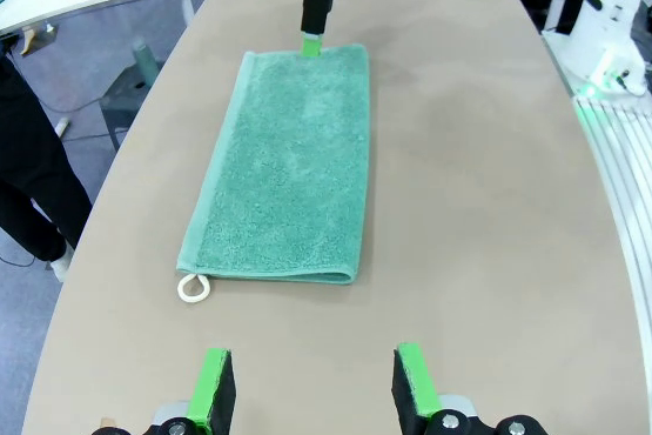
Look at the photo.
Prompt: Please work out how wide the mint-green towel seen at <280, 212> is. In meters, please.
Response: 0.175 m

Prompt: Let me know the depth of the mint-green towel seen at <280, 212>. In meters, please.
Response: 0.422 m

